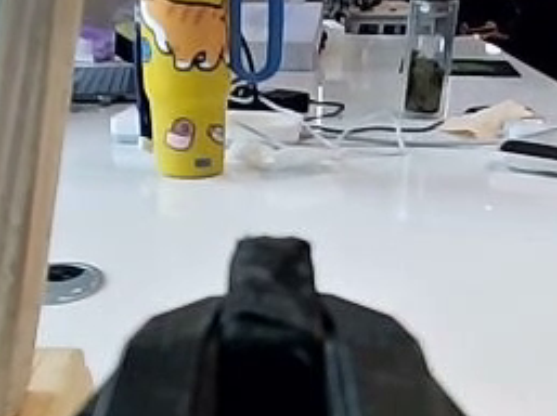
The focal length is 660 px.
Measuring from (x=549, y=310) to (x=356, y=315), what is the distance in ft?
0.959

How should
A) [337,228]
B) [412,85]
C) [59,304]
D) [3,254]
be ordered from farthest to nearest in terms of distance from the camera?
[412,85] → [337,228] → [59,304] → [3,254]

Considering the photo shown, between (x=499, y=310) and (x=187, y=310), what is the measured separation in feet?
0.947

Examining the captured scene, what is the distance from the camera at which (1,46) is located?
18.2 centimetres

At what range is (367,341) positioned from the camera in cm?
8.0

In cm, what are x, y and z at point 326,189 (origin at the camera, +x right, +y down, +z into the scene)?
(3.8, -1.4, 53.5)

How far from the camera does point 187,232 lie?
44.0cm

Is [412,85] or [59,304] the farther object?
[412,85]

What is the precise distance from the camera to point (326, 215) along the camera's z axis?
1.572 ft

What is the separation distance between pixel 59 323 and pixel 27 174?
141 mm

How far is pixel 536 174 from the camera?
0.587 m

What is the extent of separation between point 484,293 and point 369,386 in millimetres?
308

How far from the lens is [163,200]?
1.652 feet

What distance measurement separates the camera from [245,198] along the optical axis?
0.508 m

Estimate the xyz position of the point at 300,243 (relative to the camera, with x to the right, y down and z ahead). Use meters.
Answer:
(0.003, 0.006, 0.100)

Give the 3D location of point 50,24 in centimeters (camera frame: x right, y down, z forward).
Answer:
(-6.2, -4.9, 18.4)

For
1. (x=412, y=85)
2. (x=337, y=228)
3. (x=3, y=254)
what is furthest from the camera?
(x=412, y=85)

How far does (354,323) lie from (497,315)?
0.277 metres

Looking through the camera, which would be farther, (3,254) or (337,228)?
(337,228)

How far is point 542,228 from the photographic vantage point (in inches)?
18.05

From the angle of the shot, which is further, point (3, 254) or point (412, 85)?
point (412, 85)

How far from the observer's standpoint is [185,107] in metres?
0.581

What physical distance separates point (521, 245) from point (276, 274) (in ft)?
1.220
